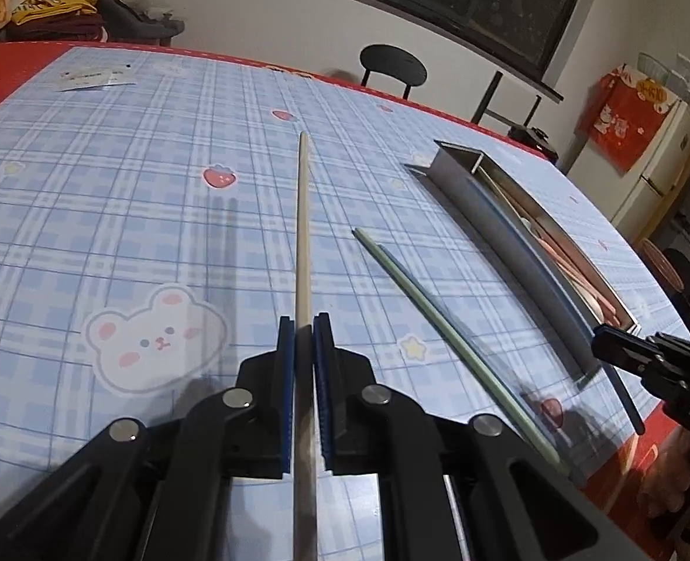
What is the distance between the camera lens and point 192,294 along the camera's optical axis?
170 mm

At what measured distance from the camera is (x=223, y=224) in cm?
21.2

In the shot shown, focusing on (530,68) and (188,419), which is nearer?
(188,419)

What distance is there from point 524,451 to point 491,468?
0.01 meters

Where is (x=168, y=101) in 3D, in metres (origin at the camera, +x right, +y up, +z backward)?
(-0.175, 0.179, -0.299)

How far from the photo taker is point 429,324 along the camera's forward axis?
0.728 feet

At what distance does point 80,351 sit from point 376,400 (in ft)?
0.42

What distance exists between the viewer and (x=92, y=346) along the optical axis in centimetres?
12.8

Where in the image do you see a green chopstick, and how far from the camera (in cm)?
[448, 332], 21.8 cm

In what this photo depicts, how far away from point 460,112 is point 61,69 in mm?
1599

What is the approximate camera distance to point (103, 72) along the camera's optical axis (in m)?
0.29

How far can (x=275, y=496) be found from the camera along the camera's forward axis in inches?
4.79

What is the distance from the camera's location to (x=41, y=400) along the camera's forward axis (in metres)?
0.10

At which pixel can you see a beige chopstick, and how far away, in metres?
(302, 239), 0.155 metres

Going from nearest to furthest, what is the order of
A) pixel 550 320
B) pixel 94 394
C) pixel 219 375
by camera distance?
pixel 94 394 < pixel 219 375 < pixel 550 320

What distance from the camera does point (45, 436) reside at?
93 mm

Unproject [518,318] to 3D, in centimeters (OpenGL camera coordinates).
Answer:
(13.9, -3.3, -26.5)

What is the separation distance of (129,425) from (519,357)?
241mm

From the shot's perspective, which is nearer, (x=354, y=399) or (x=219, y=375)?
(x=354, y=399)

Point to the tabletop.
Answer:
(79,192)
